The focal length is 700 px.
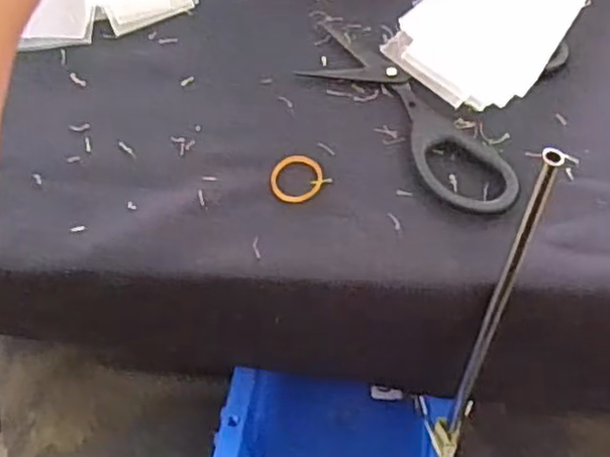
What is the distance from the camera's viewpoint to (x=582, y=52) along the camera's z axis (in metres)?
0.303

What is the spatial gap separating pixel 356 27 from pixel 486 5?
0.058 m

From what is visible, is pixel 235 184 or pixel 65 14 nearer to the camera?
pixel 235 184

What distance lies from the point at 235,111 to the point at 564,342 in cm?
25.6

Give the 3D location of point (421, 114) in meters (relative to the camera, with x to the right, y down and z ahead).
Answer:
(0.048, -0.048, 0.291)

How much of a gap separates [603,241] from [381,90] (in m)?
0.108

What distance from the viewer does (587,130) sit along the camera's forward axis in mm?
289

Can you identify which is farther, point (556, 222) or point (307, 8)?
point (307, 8)

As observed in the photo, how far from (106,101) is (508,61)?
6.89 inches

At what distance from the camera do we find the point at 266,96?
304mm

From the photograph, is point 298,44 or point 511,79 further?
point 298,44

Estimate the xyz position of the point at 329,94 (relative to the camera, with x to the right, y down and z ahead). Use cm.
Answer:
(1.0, -5.9, 30.3)

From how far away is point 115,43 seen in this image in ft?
1.067

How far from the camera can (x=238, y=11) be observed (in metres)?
0.327

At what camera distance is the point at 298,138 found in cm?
29.5

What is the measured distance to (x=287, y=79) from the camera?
0.306 meters

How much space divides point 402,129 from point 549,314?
206 millimetres

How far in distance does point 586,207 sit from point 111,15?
8.99 inches

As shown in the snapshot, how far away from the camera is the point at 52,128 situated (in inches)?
11.91

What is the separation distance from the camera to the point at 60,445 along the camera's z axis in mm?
443

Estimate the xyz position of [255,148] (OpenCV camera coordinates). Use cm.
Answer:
(-2.1, -3.4, 29.4)
